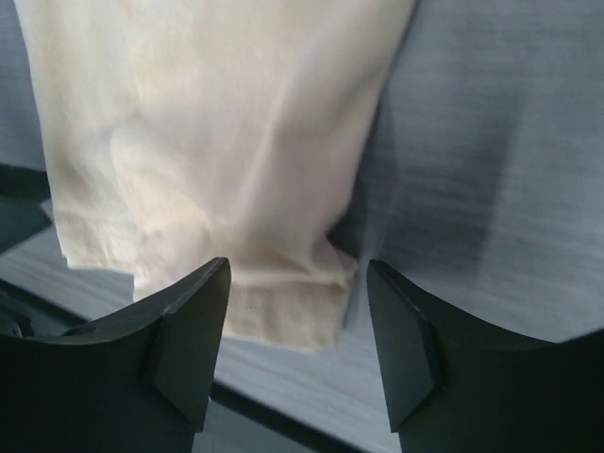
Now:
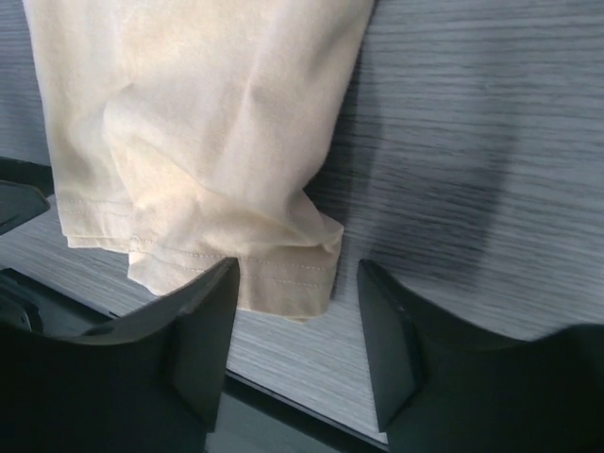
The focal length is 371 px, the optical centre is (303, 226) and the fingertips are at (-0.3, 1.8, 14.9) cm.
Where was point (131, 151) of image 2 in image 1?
[138, 178]
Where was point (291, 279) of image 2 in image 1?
[305, 312]
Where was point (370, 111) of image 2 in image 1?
[386, 154]
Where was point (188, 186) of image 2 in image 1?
[199, 217]
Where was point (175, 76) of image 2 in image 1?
[187, 110]
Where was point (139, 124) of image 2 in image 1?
[147, 152]
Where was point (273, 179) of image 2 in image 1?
[291, 221]
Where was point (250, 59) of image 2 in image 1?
[270, 101]
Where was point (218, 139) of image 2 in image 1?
[234, 177]
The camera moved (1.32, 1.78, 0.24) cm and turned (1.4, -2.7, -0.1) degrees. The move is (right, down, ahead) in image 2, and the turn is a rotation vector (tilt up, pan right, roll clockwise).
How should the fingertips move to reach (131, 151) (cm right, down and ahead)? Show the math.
Match in image 1: (138, 178)
Lens distortion: small
With the camera's turn undone = (138, 178) rotated by (-1.4, 2.7, 0.1) degrees = (159, 188)
Parallax in y = 188 - 151 = 37 px
Pixels from centre = 188 - 226 = -38 px
Depth = (focal length · move down - pixels from centre · move ahead) / parallax = (371 · 1.78 - (-38) · 0.24) / 37 = (660.38 - (-9.12)) / 37 = 669.5 / 37 = 18.1 cm
Right of the camera = (x - centre x) · depth / focal length = (131 - 303) · 18.1 / 371 = -8.4 cm
Down from the camera = (y - centre y) · depth / focal length = (151 - 226) · 18.1 / 371 = -3.7 cm
From the fingertips = (right, down, depth) - fingertips = (-8.4, -3.7, 18.1) - (-0.3, 1.8, 14.9) = (-8.1, -5.5, 3.2) cm
Between the fingers? no
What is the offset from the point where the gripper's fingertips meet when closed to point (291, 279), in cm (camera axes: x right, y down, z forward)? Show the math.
Match in image 1: (305, 312)
Lens distortion: small
With the camera's turn undone = (305, 312) rotated by (-1.4, 2.7, 0.1) degrees = (322, 322)
Parallax in y = 322 - 279 = 43 px
Pixels from centre = 322 - 226 = 96 px
Depth = (focal length · move down - pixels from centre · move ahead) / parallax = (371 · 1.78 - 96 · 0.24) / 43 = (660.38 - 23.04) / 43 = 637.34 / 43 = 14.8 cm
Right of the camera = (x - centre x) · depth / focal length = (291 - 303) · 14.8 / 371 = -0.5 cm
Down from the camera = (y - centre y) · depth / focal length = (279 - 226) · 14.8 / 371 = 2.1 cm
From the fingertips = (right, down, depth) - fingertips = (-0.5, 2.1, 14.8) - (-0.3, 1.8, 14.9) = (-0.2, 0.3, -0.1) cm
Between the fingers? yes
